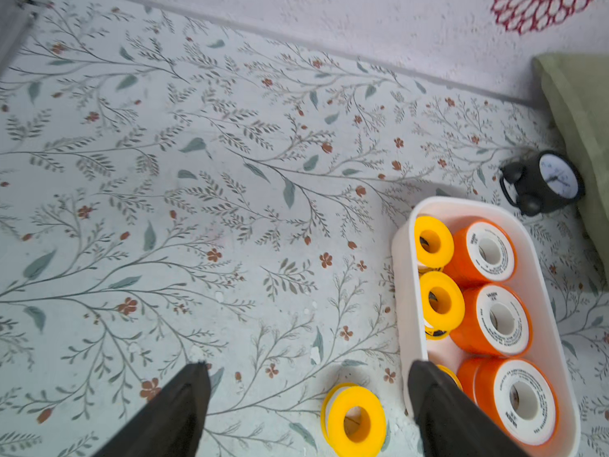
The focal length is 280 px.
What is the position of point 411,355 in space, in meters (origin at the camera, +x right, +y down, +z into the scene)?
(0.106, 0.118, 0.271)

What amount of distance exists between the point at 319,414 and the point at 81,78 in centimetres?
45.2

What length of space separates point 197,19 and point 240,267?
1.259 ft

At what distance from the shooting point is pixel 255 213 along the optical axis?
32.8 centimetres

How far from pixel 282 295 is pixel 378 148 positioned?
235 mm

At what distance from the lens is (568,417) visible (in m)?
0.256

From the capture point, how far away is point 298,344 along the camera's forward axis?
0.292 metres

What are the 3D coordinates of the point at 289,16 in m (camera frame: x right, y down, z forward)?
(-0.022, -0.310, 0.423)

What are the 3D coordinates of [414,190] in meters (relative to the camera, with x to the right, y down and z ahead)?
(0.155, -0.051, 0.380)

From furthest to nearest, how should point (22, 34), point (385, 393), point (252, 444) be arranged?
point (22, 34) > point (385, 393) > point (252, 444)

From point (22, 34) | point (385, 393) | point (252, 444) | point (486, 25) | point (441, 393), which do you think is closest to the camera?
point (441, 393)

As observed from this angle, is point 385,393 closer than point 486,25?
Yes

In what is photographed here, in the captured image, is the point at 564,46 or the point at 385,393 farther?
the point at 564,46

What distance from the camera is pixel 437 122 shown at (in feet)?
1.400

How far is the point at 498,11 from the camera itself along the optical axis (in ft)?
1.316

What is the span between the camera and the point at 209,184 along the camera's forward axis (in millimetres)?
329

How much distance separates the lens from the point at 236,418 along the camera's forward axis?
26.3 centimetres

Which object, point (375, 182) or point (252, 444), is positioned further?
point (375, 182)

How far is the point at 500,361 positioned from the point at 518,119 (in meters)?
0.406

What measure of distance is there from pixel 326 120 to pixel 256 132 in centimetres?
10.1

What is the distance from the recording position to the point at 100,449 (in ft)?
0.211

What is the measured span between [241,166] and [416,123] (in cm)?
27.7

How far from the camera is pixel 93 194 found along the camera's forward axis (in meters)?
0.304
